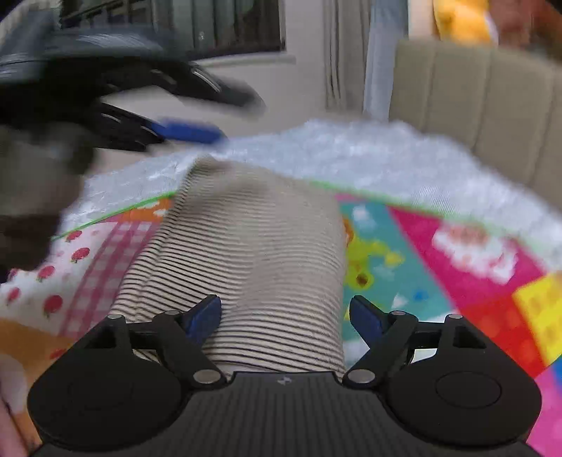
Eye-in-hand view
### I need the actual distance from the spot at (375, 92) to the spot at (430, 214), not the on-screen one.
Approx. 122.7cm.

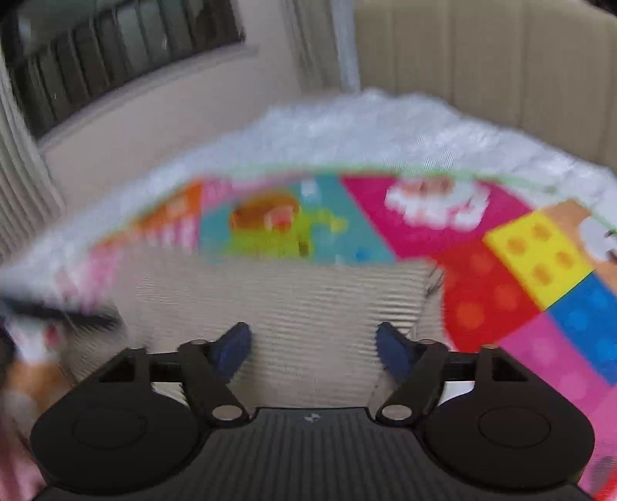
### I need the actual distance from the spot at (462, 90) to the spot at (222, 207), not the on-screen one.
Approx. 55.6cm.

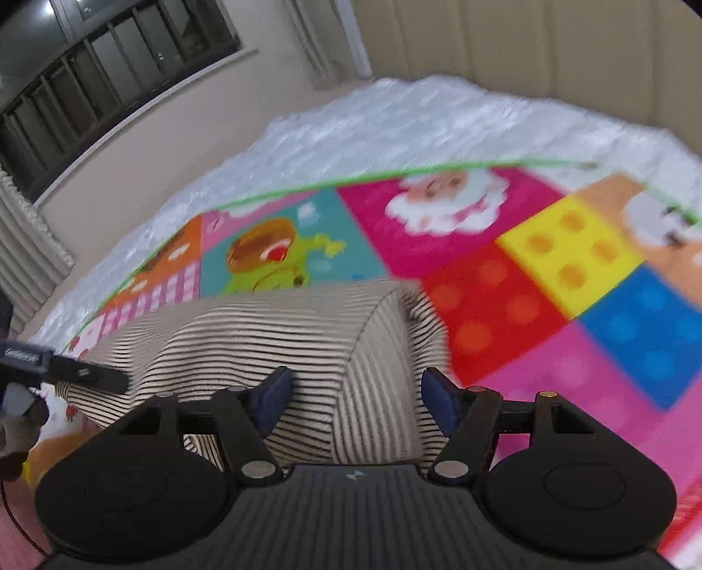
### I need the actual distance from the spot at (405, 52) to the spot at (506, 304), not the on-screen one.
Approx. 68.1cm.

